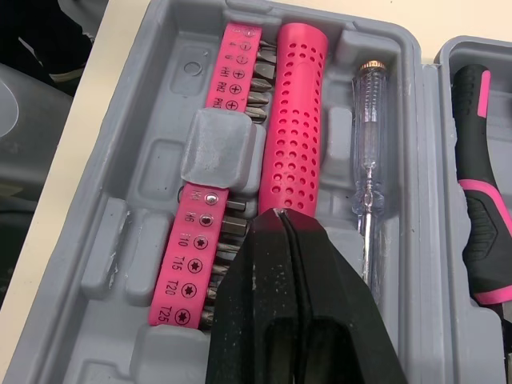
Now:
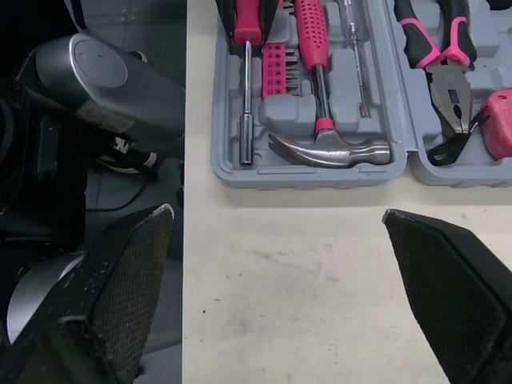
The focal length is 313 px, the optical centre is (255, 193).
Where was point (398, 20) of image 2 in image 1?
[460, 179]
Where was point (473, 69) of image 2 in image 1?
out of view
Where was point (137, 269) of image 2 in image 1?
on the gripper
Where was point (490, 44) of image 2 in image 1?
out of view
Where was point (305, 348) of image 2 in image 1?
out of view
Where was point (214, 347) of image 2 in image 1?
out of view
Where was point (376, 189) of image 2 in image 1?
out of view
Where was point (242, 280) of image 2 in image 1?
out of view
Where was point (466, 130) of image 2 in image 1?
out of view
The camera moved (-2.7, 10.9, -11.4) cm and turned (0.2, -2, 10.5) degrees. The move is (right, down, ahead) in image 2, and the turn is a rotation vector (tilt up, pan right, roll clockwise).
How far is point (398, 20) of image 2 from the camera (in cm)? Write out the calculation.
In image 1: (460, 179)
Lens distortion: small
Corrected for the turn = (460, 179) rotated by (-0.2, 2, -10.5) degrees = (470, 141)
Shift in y = 141 - 20 = 121 px
Pixels from centre = 141 - 193 = -52 px
Depth = (focal length * move down - pixels from centre * move ahead) / shift = (313 * 10.9 - (-52) * (-11.4)) / 121 = (3411.7 - 592.8) / 121 = 2818.9 / 121 = 23.3 cm
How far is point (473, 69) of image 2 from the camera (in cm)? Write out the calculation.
In image 1: out of view, so can't triangulate
Estimated depth: about 21.5 cm
